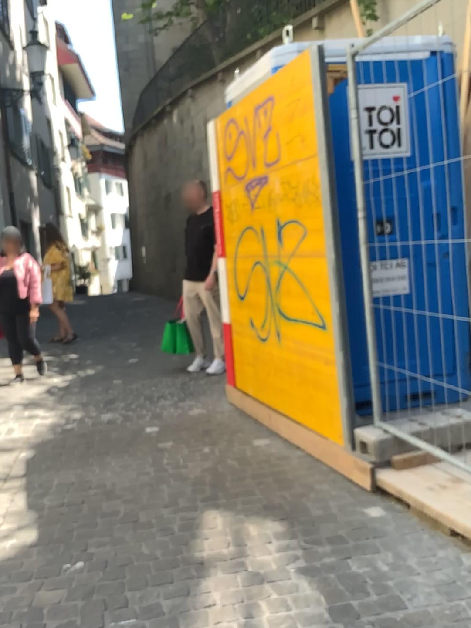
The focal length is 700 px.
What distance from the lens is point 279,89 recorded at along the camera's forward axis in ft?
12.8

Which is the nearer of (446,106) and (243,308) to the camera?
(446,106)

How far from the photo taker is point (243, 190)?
4659 mm

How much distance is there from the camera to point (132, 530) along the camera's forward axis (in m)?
3.16

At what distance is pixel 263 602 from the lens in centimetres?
245

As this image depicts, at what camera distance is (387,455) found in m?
3.47

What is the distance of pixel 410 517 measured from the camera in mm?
3030

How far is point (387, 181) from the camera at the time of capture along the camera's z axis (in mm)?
4344

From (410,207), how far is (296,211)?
0.88 m

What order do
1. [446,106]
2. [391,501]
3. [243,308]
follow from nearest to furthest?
1. [391,501]
2. [446,106]
3. [243,308]

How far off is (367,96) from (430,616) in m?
3.07

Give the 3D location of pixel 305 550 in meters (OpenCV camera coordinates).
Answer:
(0.29, 0.96, 2.82)

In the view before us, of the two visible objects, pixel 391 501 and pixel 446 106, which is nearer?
pixel 391 501

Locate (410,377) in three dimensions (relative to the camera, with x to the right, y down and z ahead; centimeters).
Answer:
(111, 40, 449)

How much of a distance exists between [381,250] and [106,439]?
2.19m

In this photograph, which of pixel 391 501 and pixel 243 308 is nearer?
pixel 391 501

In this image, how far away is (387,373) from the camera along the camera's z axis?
447 centimetres

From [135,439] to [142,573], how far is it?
1895mm

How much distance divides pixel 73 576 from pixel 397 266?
2.70m

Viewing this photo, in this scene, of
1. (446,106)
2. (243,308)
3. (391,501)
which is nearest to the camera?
(391,501)

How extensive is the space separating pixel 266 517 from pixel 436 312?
195cm

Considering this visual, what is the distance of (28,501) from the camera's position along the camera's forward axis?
3656 mm

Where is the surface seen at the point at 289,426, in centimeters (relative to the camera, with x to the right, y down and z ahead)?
(33, 70, 433)
